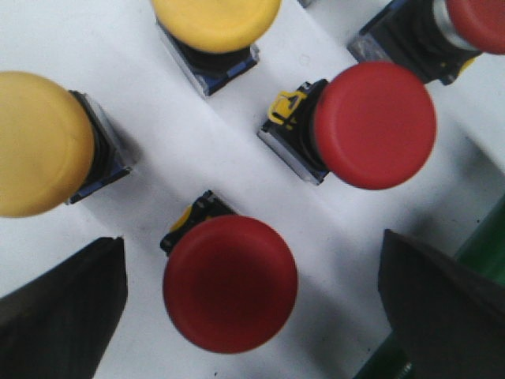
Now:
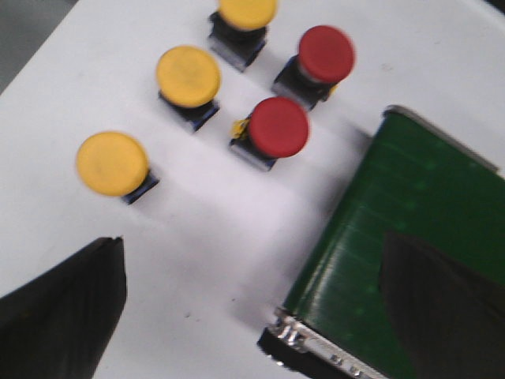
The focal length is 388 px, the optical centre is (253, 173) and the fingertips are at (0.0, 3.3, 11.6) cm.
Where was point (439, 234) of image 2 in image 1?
out of view
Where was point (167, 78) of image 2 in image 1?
out of view
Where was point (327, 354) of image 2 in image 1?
out of view
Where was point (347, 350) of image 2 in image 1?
out of view
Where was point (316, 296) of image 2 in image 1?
out of view
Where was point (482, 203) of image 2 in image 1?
out of view
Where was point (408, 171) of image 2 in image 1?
out of view
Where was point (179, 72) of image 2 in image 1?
out of view
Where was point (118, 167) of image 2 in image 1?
[23, 164]
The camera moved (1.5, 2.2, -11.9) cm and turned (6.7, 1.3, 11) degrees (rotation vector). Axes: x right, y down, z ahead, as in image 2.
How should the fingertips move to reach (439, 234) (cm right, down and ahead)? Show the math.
Match in image 1: out of view, so can't triangulate
Estimated depth ≈ 25.0 cm
Right of the camera = (x - centre x) × depth / focal length = (439 - 253) × 25.0 / 388 = 12.0 cm
Down from the camera = (y - centre y) × depth / focal length = (234 - 173) × 25.0 / 388 = 3.9 cm
Offset = (right, down, depth) - fingertips = (12.0, 3.9, 25.0) - (0.0, 3.3, 11.6) = (12.0, 0.6, 13.4) cm
Between the fingers? no
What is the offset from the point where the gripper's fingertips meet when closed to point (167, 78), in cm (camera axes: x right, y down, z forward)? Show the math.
Match in image 1: out of view, so can't triangulate
Estimated depth ≈ 22.7 cm
Right of the camera = (x - centre x) × depth / focal length = (167 - 253) × 22.7 / 388 = -5.0 cm
Down from the camera = (y - centre y) × depth / focal length = (78 - 173) × 22.7 / 388 = -5.6 cm
Offset = (right, down, depth) - fingertips = (-5.0, -5.6, 22.7) - (0.0, 3.3, 11.6) = (-5.0, -8.9, 11.1) cm
Between the fingers? no
